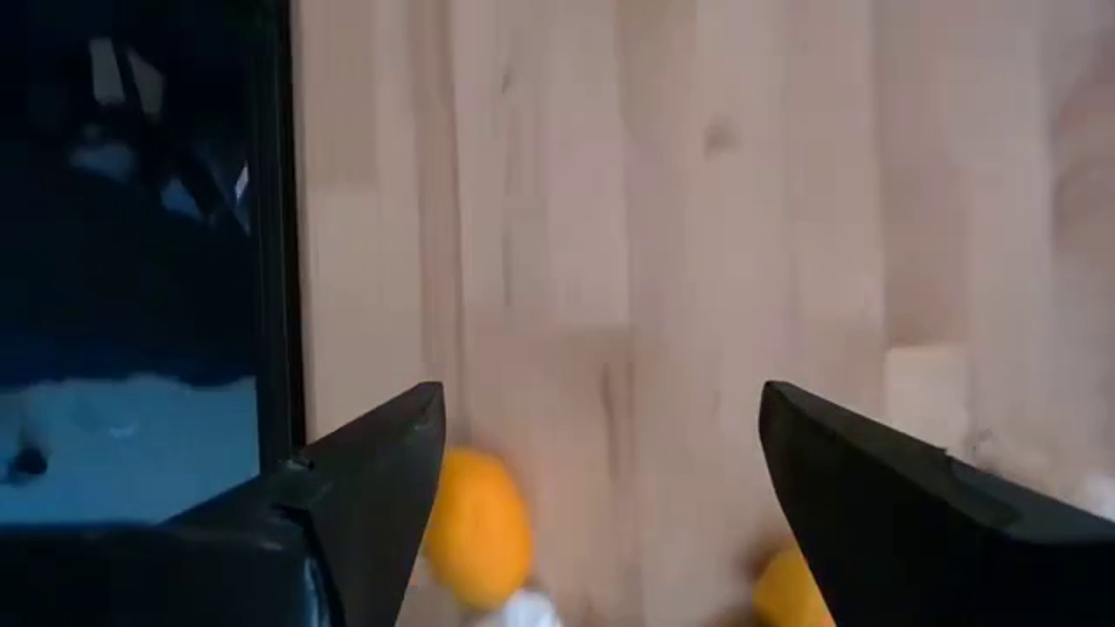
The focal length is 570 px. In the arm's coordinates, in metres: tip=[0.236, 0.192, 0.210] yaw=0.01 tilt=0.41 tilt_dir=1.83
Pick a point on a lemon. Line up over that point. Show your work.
Lemon: at (478, 530)
Where the gripper would land: (620, 363)
Gap right in the image ~ -0.068 m
Gap up in the image ~ -0.077 m
Image right, in the arm's axes = (cos(yaw), sin(yaw)) = (cos(0.01), sin(0.01)) = (1.000, 0.010)
Image up, in the arm's axes = (-sin(yaw), cos(yaw)) = (-0.010, 1.000)
Move = gap right * image right + gap up * image up = -0.068 * (1.000, 0.010) + (-0.077) * (-0.010, 1.000) = (-0.067, -0.078) m
Target = tip + move = (0.236, 0.192) + (-0.067, -0.078) = (0.169, 0.114) m
Distance to move = sqrt((-0.067)**2 + (-0.078)**2) = 0.103 m
Lined up before the move (within 0.02 m)? 0.103 >= 0.02, so no
